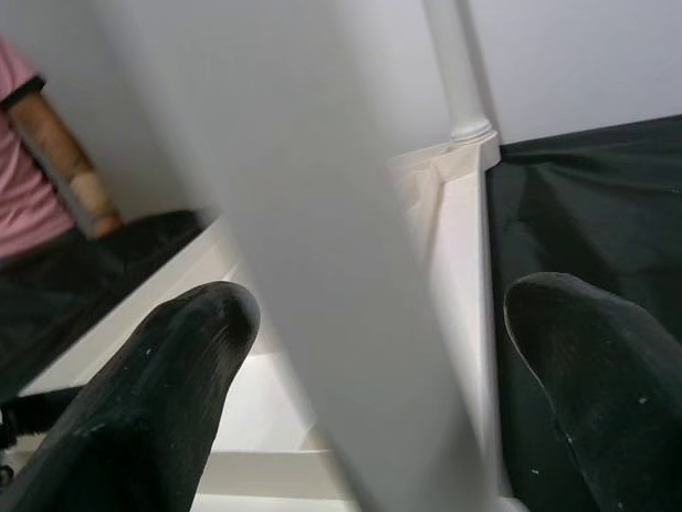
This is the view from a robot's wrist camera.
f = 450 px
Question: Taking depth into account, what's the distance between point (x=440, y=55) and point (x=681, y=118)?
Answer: 25.3 cm

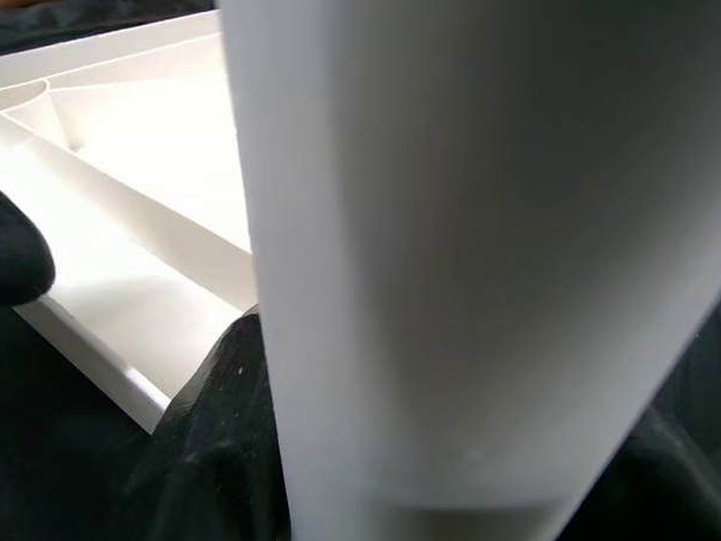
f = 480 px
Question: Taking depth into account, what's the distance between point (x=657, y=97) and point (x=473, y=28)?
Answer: 1.8 cm

